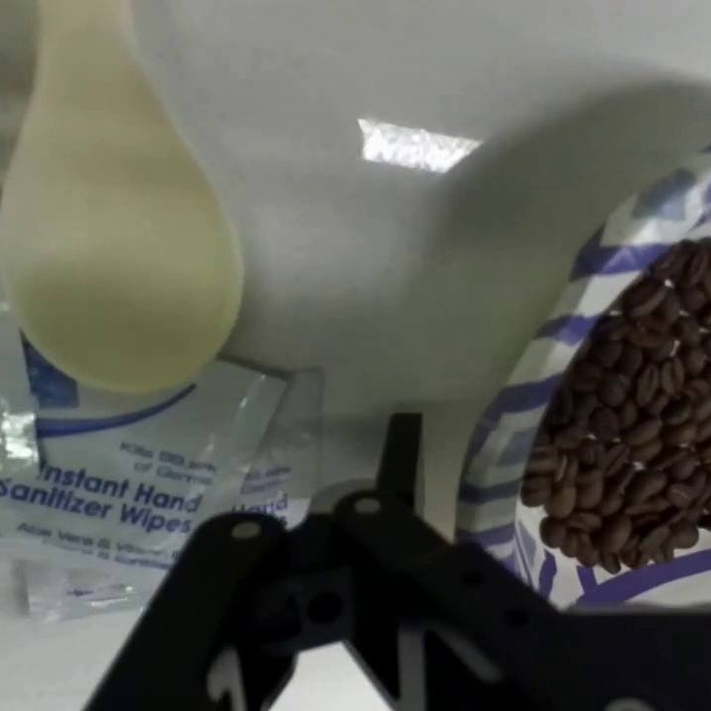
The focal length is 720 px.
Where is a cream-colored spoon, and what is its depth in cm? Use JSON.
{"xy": [119, 250], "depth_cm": 11.7}
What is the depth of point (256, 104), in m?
0.125
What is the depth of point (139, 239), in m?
0.118
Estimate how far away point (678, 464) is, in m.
0.202
